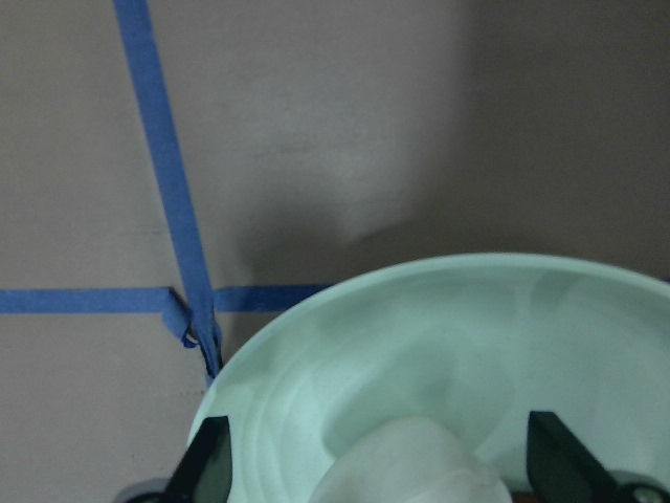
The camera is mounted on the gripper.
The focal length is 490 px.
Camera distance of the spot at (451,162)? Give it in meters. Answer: 0.150m
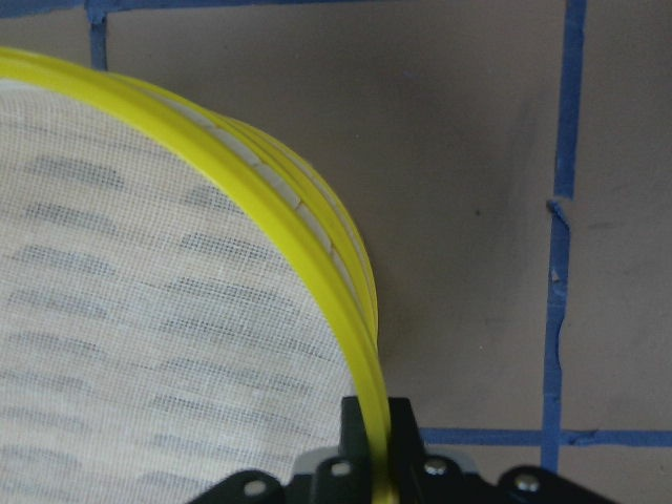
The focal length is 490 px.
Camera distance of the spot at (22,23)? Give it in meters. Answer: 0.252m
